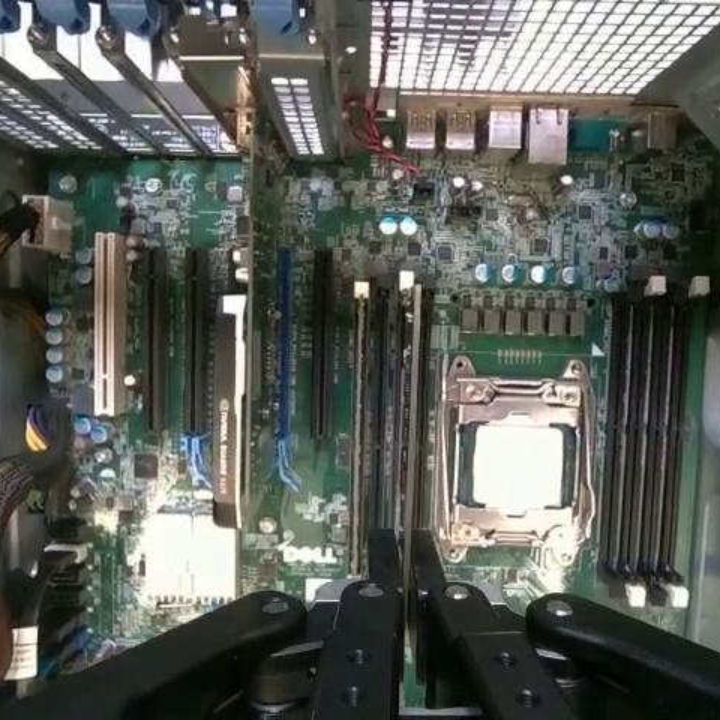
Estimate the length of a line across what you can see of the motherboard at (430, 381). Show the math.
Physical size ≈ 32.0 cm
Edge pixels: (50, 385), (701, 379)
Size in the image = √((701 − 50)² + (385 − 379)²) = 651 px
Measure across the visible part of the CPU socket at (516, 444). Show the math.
Physical size ≈ 8.2 cm
Edge pixels: (516, 378), (516, 545)
Size in the image = 545 − 378 = 167 px
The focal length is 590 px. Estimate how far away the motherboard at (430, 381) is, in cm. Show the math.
Depth = focal length × physical size ÷ size in the image = 590 × 32.0 ÷ 651 = 29.0 cm
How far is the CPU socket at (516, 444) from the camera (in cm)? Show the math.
Depth = focal length × physical size ÷ size in the image = 590 × 8.2 ÷ 167 = 29.0 cm
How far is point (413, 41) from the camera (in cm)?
20.0
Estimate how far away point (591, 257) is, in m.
0.285
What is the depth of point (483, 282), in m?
0.281
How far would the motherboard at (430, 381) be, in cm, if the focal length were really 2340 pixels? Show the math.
Depth = focal length × physical size ÷ size in the image = 2340 × 32.0 ÷ 651 = 115.0 cm
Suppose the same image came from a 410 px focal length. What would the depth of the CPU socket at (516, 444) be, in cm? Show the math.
Depth = focal length × physical size ÷ size in the image = 410 × 8.2 ÷ 167 = 20.1 cm
